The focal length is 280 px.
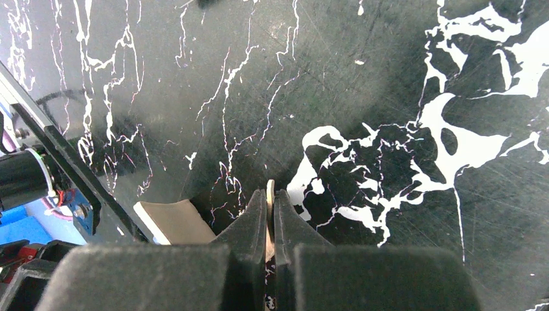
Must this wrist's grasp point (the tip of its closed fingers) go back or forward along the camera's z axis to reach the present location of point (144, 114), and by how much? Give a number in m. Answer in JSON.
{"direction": "forward", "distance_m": 0.053}

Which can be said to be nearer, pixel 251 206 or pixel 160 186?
pixel 251 206

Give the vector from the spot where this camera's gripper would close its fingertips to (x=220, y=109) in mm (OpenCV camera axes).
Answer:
(-29, -46, 8)

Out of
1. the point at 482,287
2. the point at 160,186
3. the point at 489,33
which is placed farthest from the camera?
the point at 160,186

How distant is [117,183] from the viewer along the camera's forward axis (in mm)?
268

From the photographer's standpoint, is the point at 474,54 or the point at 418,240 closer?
the point at 474,54

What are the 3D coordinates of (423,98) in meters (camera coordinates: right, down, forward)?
(0.052, -0.021, 0.099)

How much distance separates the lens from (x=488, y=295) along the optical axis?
10.8cm

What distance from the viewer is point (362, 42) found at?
0.103 m

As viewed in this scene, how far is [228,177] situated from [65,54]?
0.198 meters

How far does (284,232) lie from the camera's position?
0.087 meters

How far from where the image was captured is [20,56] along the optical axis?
30.2 centimetres

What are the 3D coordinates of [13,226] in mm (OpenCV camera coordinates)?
(-478, 124, 507)

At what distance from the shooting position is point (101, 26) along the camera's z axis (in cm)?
19.6

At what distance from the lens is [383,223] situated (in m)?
0.124

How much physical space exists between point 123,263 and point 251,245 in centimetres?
4.6

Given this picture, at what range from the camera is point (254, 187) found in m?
0.163

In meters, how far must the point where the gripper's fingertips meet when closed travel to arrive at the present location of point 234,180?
0.031

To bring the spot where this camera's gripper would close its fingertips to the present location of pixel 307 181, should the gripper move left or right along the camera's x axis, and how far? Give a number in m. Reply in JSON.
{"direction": "right", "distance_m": 0.018}

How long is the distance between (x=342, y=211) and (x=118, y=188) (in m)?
0.231

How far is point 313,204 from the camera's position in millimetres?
142

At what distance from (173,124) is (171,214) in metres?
0.059

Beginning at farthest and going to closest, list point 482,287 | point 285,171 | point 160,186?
point 160,186
point 285,171
point 482,287

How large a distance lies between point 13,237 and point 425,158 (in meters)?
0.665

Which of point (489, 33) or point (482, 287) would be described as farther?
point (482, 287)

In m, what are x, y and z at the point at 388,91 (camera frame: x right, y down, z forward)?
(0.042, -0.025, 0.104)

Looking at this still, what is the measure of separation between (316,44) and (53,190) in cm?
38.0
